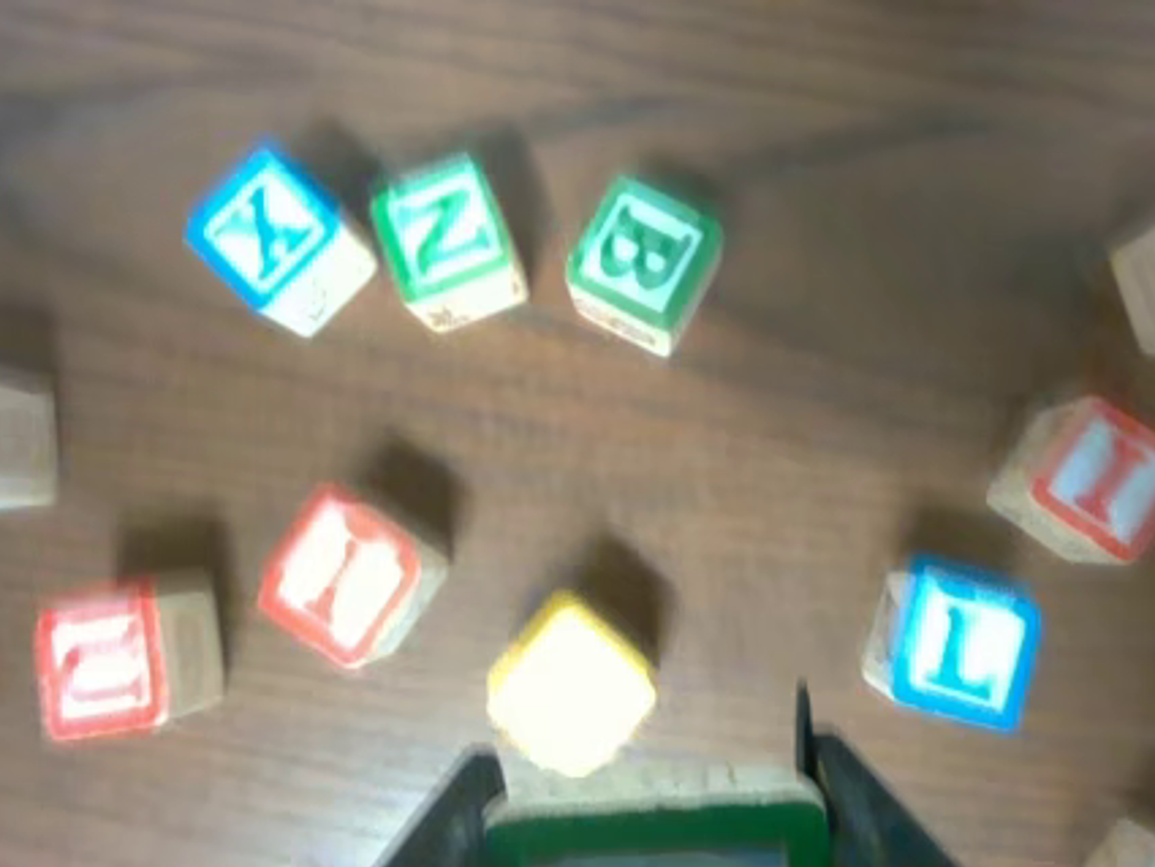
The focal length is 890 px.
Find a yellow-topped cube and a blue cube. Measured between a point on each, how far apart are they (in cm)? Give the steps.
Yellow-topped cube: at (569, 680), depth ≈ 20.8 cm
Blue cube: at (949, 664), depth ≈ 20.5 cm
Gap in the image plane ≈ 8.9 cm
Depth gap = 20.8 - 20.5 = 0.3 cm
Distance = sqrt(gap in the image plane^2 + depth gap^2) = sqrt(8.9^2 + 0.3^2) = 8.9 cm
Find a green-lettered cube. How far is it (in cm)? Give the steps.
Location: (436, 207)
Edge pixels: (418, 172), (476, 319)
Span in pixels = sqrt((476 - 418)^2 + (319 - 172)^2) = 158 px
Real span ≈ 3.9 cm
Depth = focal length * real span / span in pixels = 890 * 3.9 / 158 = 22.0 cm
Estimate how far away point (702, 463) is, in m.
0.24
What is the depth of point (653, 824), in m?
0.08
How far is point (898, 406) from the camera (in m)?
0.24
